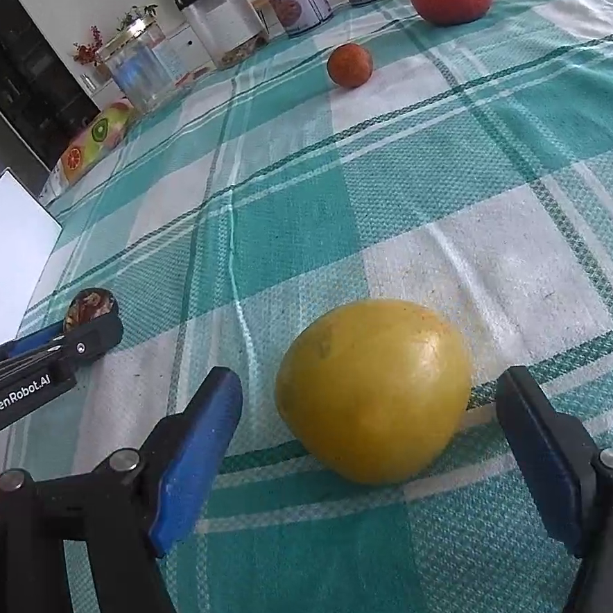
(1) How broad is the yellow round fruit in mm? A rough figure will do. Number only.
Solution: 49
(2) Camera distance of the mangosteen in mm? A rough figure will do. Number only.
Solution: 211
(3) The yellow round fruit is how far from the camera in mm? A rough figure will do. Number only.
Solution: 97
